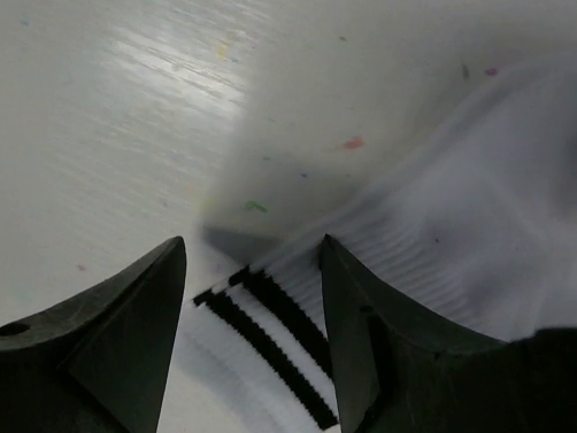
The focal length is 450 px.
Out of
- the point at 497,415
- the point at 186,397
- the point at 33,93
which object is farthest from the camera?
the point at 186,397

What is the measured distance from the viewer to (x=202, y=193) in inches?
5.97

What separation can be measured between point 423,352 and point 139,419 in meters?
0.068

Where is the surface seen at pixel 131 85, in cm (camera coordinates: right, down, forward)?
(-5.0, -4.1, 13.8)

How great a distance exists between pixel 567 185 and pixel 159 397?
12.7cm

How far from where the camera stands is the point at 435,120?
129mm

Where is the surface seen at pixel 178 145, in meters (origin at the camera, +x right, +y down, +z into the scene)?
(-0.036, -0.023, 0.145)

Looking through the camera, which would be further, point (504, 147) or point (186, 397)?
point (186, 397)

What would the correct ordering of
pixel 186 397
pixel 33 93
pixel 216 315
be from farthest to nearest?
1. pixel 186 397
2. pixel 216 315
3. pixel 33 93

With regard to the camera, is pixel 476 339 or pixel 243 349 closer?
pixel 476 339

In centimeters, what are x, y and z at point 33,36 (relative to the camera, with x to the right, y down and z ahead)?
(-8.1, -5.7, 13.6)

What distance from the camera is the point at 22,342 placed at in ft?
0.209

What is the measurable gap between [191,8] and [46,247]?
0.364 feet

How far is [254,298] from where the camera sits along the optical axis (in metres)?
0.169

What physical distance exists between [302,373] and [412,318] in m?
0.109

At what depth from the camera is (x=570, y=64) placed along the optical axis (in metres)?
0.117

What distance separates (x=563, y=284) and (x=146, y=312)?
0.415ft

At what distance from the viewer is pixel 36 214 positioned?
16.8cm

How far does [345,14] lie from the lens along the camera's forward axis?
119 mm

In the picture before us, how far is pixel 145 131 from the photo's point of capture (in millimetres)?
145

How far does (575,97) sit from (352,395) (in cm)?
9.6

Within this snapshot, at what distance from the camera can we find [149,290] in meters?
0.106
